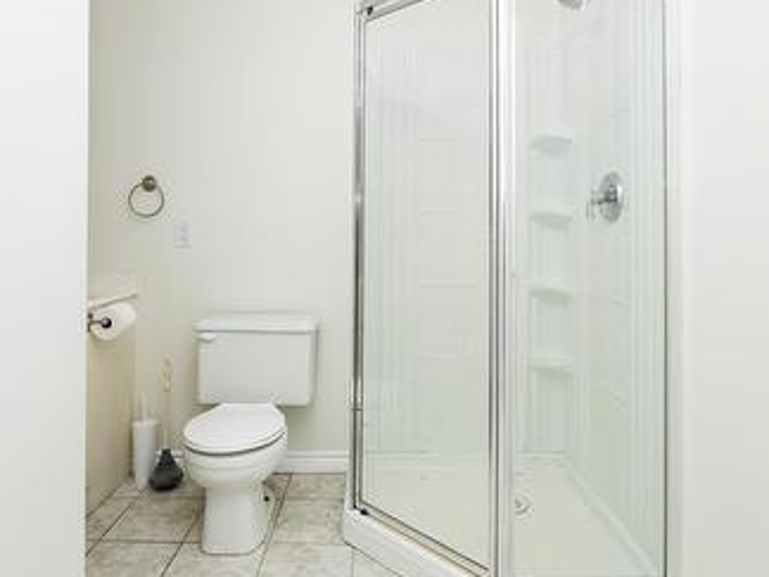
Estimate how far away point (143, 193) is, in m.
2.494
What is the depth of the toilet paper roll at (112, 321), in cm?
203.9
